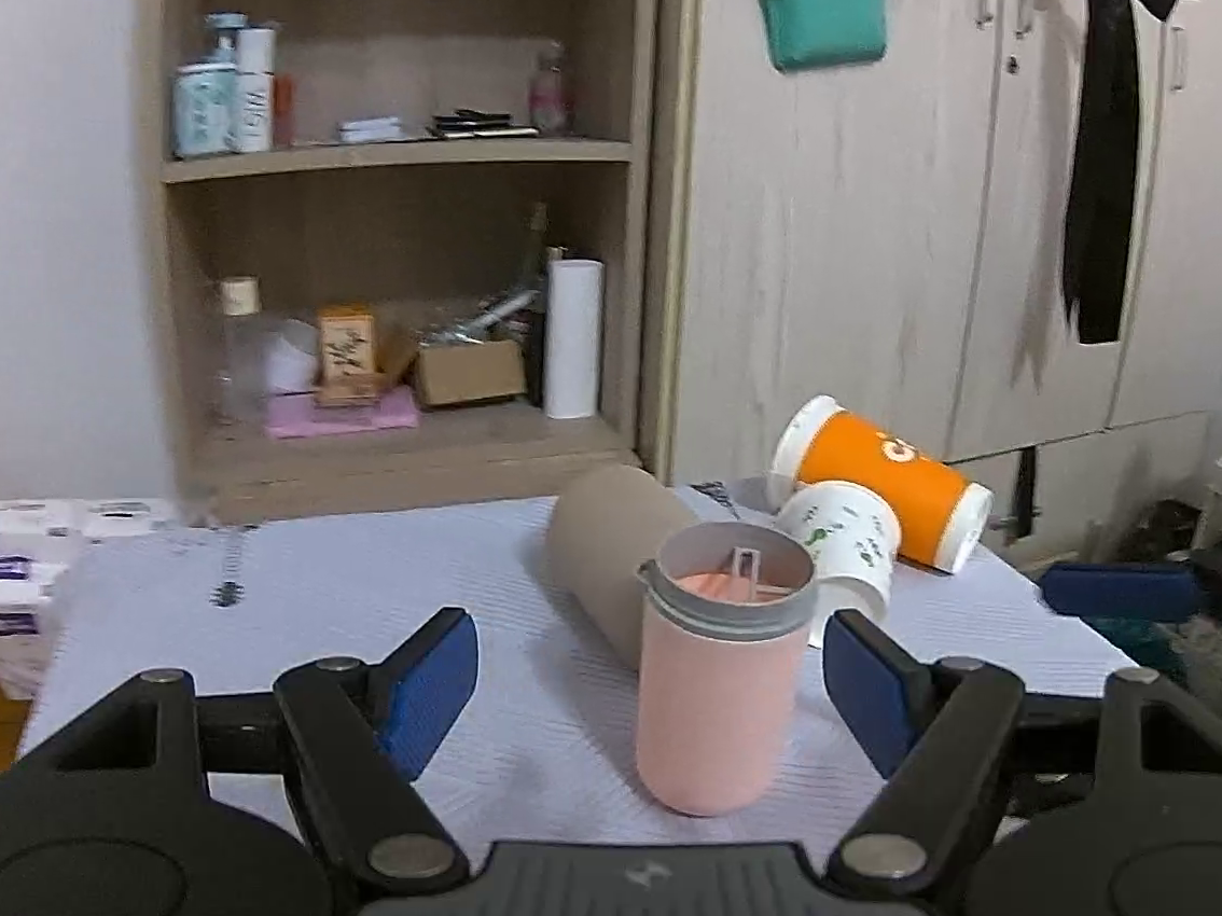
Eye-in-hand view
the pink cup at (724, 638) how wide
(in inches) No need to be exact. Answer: ~2 in
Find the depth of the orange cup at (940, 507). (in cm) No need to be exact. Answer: ~48 cm
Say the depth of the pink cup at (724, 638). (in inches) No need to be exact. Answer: ~10 in
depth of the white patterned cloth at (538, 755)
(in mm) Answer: ~335 mm
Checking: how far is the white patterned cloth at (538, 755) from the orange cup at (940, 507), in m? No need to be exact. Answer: ~0.29 m
